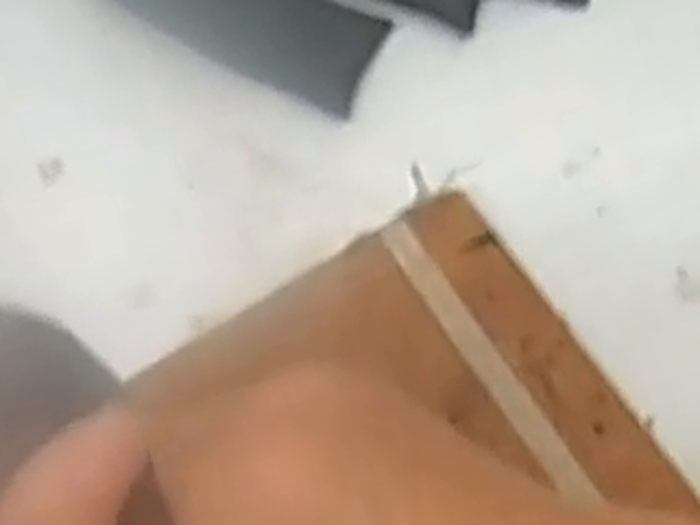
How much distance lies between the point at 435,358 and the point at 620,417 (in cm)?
5.8

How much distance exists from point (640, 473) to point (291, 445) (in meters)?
0.186

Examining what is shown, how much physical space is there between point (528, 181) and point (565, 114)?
0.096 feet

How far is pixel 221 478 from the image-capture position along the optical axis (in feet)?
0.896

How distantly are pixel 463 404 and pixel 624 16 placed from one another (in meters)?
0.157

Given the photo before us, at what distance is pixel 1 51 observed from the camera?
507 mm

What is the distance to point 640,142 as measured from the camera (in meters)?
0.490

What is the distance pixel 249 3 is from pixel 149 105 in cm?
4.9

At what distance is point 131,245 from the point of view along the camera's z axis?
47.9 cm

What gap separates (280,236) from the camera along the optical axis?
0.477m

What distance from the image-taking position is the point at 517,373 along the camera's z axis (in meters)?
0.441

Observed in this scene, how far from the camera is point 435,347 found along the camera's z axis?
1.457 ft

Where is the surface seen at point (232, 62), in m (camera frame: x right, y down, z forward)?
(-0.040, -0.068, 0.497)

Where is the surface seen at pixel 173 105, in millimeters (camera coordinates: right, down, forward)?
(-59, -53, 495)

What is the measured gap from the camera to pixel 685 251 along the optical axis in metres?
0.475

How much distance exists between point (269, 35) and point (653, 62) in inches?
5.17

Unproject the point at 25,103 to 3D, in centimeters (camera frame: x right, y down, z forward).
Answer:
(-11.0, -5.4, 49.9)

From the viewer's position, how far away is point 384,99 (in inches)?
19.40
